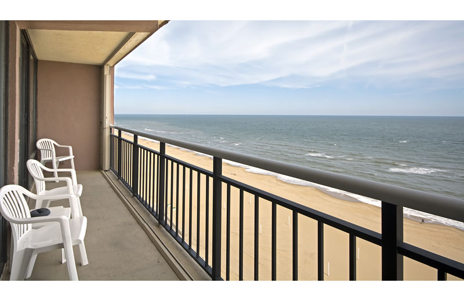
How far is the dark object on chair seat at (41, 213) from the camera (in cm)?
174.9
